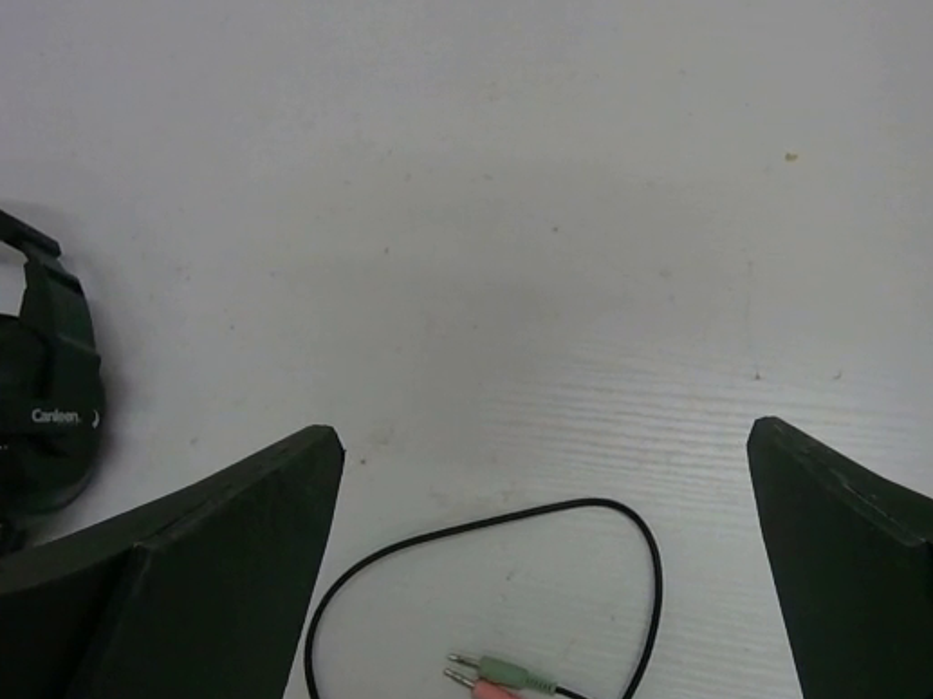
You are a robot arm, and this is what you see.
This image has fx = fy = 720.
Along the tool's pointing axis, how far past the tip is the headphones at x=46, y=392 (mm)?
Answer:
93
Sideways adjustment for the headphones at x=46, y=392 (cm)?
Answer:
21.1 left
